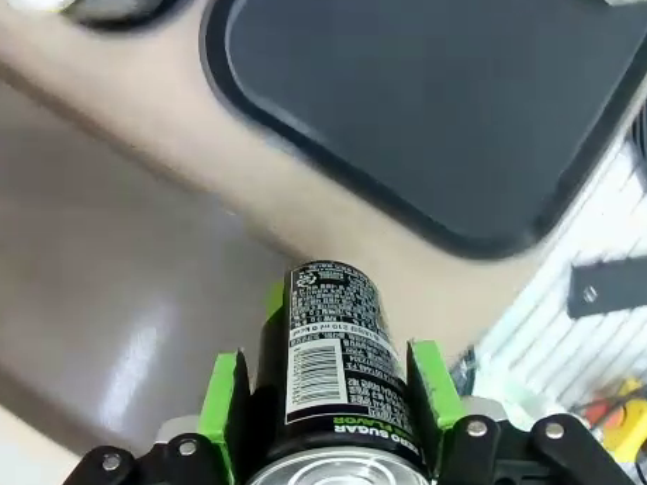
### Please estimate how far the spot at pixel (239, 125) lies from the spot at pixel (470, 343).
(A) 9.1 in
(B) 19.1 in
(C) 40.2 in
(A) 9.1 in

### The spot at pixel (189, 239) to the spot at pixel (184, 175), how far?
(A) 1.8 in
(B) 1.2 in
(A) 1.8 in

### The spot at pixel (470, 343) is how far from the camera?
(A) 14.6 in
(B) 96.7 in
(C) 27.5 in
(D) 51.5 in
(A) 14.6 in

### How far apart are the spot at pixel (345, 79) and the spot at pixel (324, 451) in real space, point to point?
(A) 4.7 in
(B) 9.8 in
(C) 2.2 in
(B) 9.8 in

